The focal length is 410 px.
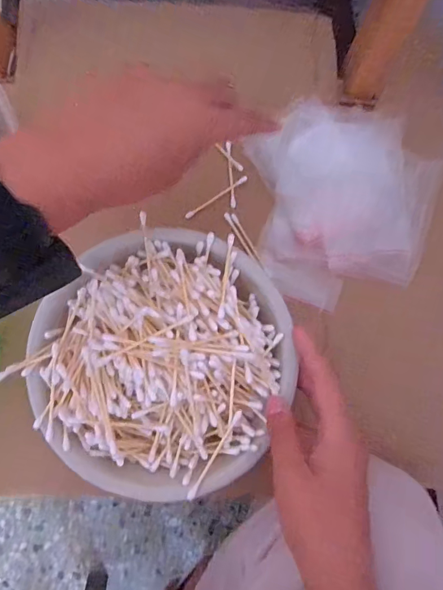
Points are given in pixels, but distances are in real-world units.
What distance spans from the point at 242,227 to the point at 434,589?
0.324 metres

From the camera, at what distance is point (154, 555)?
0.735 meters

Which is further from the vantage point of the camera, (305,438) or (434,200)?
(434,200)

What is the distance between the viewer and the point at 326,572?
24.0 centimetres

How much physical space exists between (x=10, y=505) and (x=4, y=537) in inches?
2.34

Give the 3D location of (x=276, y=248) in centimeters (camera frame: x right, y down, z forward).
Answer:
(5.1, -4.3, 37.9)

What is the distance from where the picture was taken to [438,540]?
0.309 meters

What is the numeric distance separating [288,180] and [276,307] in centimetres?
13.9

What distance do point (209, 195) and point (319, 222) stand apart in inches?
4.20

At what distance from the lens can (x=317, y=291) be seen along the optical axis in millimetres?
371

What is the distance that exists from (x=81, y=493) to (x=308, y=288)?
24.88 inches

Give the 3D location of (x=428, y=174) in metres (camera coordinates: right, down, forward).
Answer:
(0.194, -0.113, 0.387)

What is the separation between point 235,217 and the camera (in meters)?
0.384

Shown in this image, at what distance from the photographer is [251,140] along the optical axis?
0.390 meters

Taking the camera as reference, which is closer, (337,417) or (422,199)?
(337,417)

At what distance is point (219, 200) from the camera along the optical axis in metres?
0.389

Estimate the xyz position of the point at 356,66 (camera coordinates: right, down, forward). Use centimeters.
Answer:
(14.0, -23.8, 42.8)

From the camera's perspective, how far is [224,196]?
15.33 inches

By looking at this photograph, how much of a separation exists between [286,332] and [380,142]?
0.212 m

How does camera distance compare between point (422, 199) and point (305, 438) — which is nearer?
point (305, 438)

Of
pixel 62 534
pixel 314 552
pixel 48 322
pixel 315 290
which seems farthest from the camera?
pixel 62 534

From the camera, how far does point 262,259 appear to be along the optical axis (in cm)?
37.8

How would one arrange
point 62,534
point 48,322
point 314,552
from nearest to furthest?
point 314,552 < point 48,322 < point 62,534
